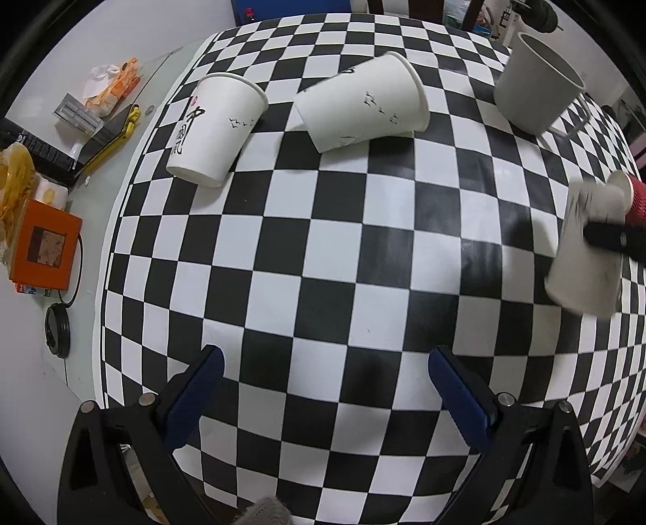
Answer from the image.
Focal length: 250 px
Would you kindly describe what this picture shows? A wide-angle view from above an open two-fingered gripper shows a black and white checkered table with several pale cups on it, and assorted items on a surface to the left.
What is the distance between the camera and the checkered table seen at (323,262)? ~18.4 cm
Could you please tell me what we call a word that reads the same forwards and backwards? A palindrome
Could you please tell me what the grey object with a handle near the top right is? It is a grey mug.
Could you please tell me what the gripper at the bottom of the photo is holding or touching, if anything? The gripper is open and isn't holding anything.
